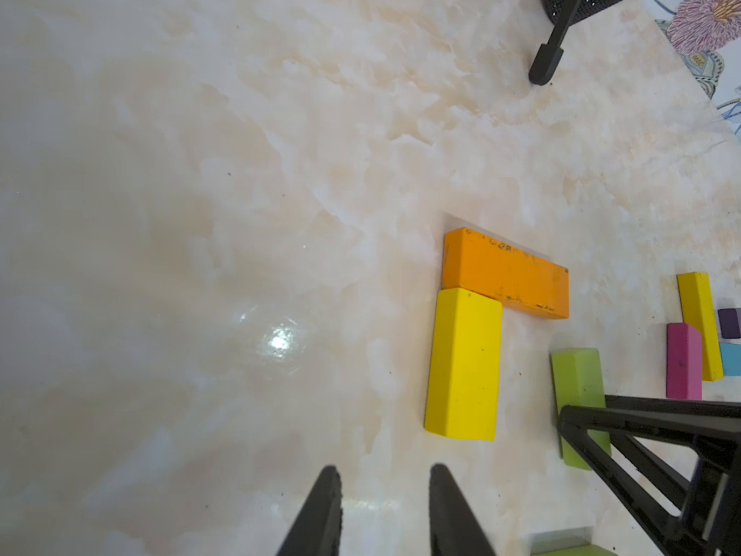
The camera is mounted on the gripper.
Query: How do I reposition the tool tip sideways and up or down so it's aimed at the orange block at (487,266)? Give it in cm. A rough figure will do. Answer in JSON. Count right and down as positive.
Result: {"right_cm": 5, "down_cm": -2}
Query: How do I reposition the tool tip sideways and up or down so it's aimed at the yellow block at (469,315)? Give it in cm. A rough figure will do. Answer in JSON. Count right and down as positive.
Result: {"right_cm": 4, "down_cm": 0}
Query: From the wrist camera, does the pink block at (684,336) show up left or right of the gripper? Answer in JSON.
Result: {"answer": "right"}
